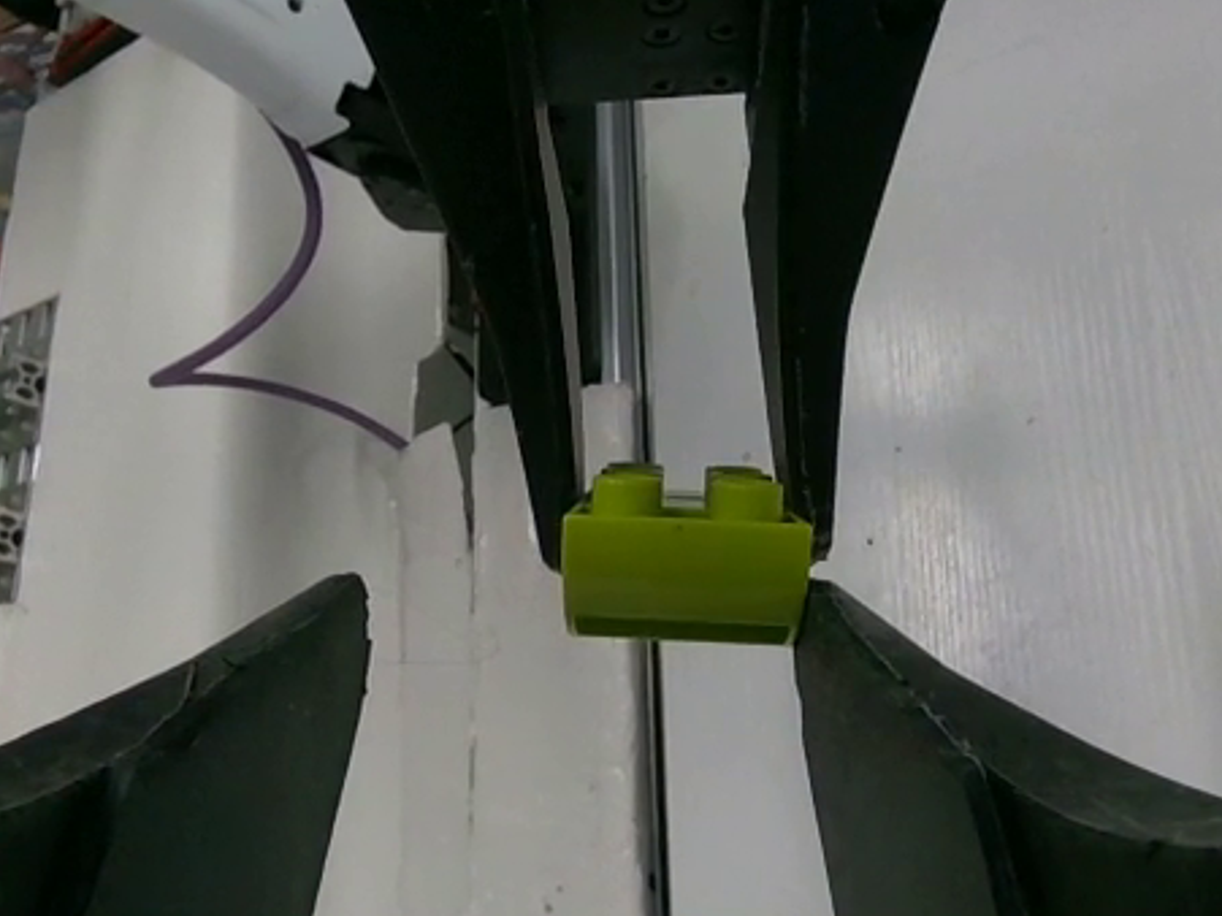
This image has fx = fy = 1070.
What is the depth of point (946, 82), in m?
0.459
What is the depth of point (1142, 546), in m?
0.371
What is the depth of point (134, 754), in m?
0.084
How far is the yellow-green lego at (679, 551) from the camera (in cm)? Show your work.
Real span ~ 3.2 cm
Edge pixels: (561, 546), (810, 558)
Span in the image = sqrt((810 - 561)**2 + (558 - 546)**2) = 249 px
Distance = focal length * real span / span in the image = 1070 * 3.2 / 249 = 13.8 cm
